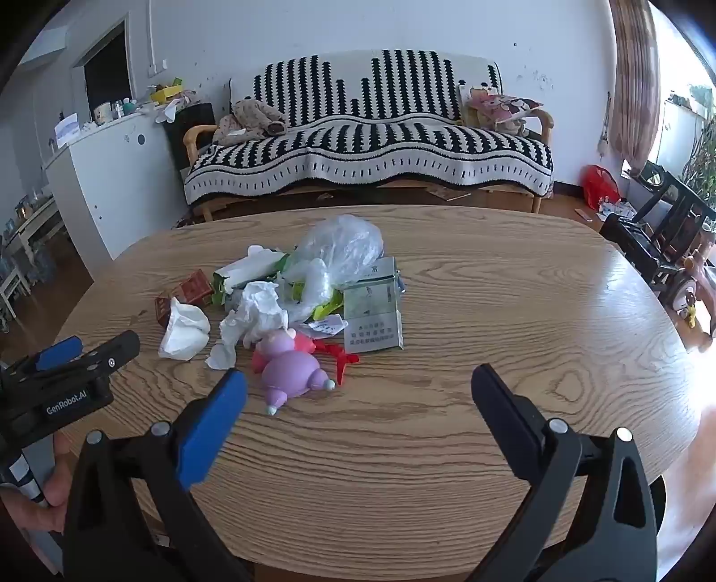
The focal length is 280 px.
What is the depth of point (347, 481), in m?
0.178
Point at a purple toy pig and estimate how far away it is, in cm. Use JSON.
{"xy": [291, 367], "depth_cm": 22.0}
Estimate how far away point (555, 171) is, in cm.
157.0
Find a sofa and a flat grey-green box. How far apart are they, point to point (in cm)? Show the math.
Sofa: at (372, 130), depth ~ 98.7 cm
Flat grey-green box: at (372, 309), depth ~ 27.0 cm
Gap in the image plane ~ 68.6 cm
Depth gap = 98.7 - 27.0 = 71.7 cm
Distance = sqrt(gap in the image plane**2 + depth gap**2) = sqrt(68.6**2 + 71.7**2) = 99.2 cm
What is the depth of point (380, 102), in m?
1.225
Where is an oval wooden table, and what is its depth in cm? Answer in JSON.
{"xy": [515, 314], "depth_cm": 29.1}
